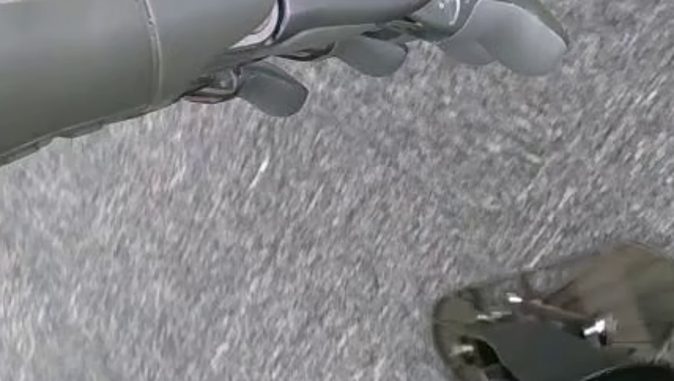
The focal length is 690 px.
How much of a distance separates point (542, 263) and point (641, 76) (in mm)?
199

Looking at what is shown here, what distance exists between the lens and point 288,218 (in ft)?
2.67

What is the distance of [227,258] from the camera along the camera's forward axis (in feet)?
2.84

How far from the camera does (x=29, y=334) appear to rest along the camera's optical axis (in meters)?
1.07

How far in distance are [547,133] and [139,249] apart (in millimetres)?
566

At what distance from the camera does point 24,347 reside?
1084mm

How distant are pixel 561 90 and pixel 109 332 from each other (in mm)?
704

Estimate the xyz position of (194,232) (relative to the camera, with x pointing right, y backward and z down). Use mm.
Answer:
(-182, -889, 55)

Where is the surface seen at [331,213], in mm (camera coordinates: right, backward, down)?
(-5, -786, 27)

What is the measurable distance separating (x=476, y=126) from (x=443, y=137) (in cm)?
3.7

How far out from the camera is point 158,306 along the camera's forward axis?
0.93 metres

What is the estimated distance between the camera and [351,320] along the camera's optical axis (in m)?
0.78

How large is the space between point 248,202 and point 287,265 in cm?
9.2

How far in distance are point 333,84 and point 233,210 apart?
205 mm

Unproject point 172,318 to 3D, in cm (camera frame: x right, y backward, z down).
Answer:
(-22.1, -92.2, 17.4)

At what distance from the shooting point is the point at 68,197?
100.1cm

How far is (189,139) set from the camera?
878mm

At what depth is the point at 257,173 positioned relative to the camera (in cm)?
83.1
